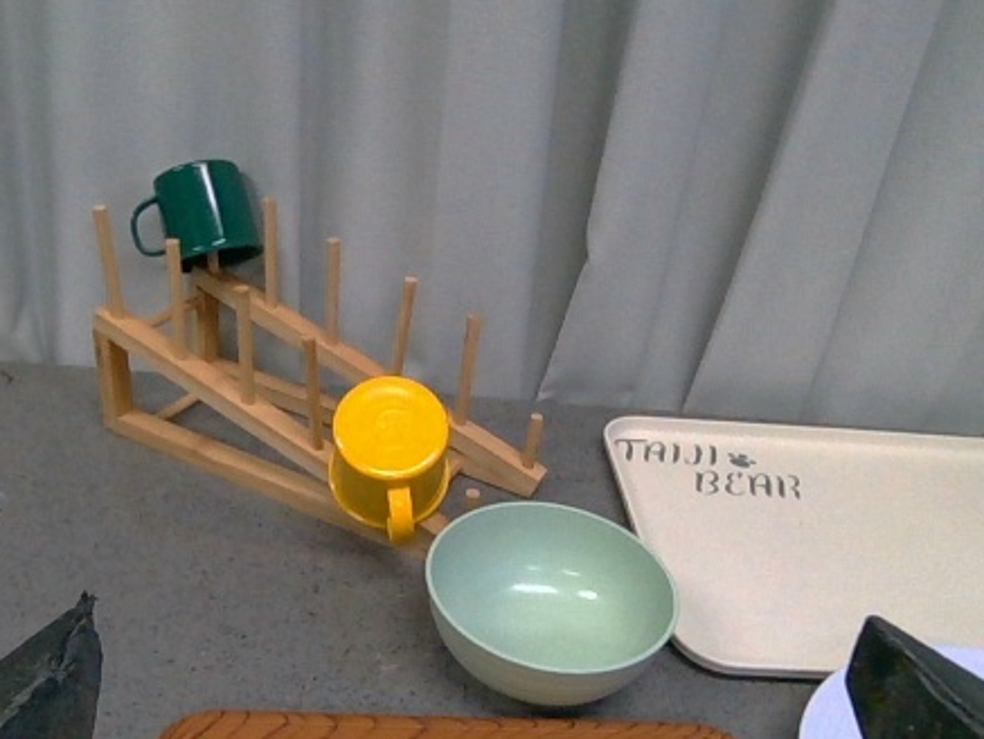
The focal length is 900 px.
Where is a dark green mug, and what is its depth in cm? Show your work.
Position in the image: (201, 194)
Edges: (178, 168), (201, 259)
Apparent size = sqrt((201 - 178)^2 + (259 - 168)^2) = 94 px
Physical size ≈ 7.0 cm
Distance = focal length * physical size / apparent size = 900 * 7.0 / 94 = 67.0 cm
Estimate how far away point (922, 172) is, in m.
0.658
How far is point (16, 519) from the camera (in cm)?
60.4
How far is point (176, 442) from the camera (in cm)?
67.0
